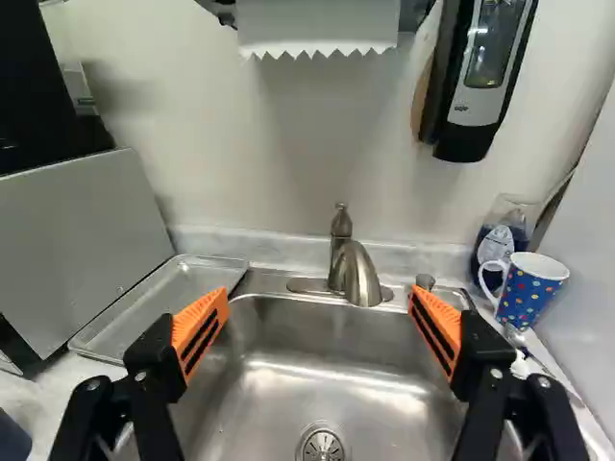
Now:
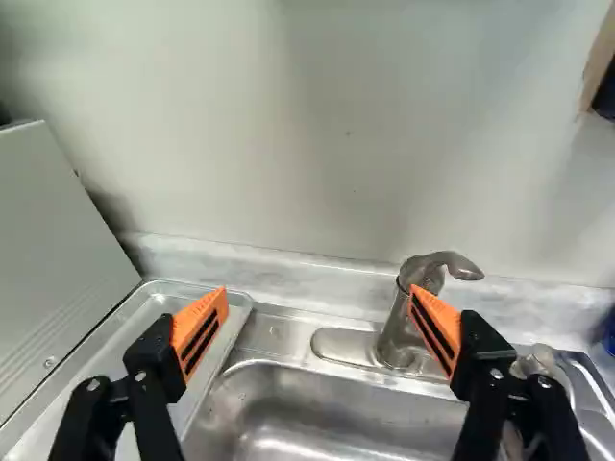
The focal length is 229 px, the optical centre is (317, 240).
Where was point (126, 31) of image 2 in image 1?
[188, 105]
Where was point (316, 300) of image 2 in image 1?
[292, 263]
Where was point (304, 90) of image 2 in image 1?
[280, 135]
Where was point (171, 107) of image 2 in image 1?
[208, 143]
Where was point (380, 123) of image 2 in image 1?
[319, 151]
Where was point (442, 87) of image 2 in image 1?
[346, 134]
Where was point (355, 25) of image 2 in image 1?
[302, 107]
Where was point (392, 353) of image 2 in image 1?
[334, 281]
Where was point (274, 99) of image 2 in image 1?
[265, 140]
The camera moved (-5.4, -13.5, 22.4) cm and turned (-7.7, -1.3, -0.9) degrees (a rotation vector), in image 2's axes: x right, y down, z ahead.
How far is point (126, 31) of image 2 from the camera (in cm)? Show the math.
Same point in image 1: (188, 105)
Lens distortion: too large to triangulate
Depth ≈ 25.7 cm
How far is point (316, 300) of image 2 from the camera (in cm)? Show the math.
Same point in image 1: (292, 263)
Lens distortion: small
Corrected for the turn = (292, 263) rotated by (7.7, 1.3, 0.9) degrees = (297, 232)
Shift in y = 232 − 300 = -68 px
Pixels from centre = 232 − 240 = -8 px
Depth = (focal length × move down − pixels from centre × move ahead) ÷ shift = (229 × (-13.5) − (-8) × 22.4) ÷ (-68) = (-3091.5 − (-179.2)) ÷ (-68) = -2912.3 ÷ (-68) = 42.8 cm
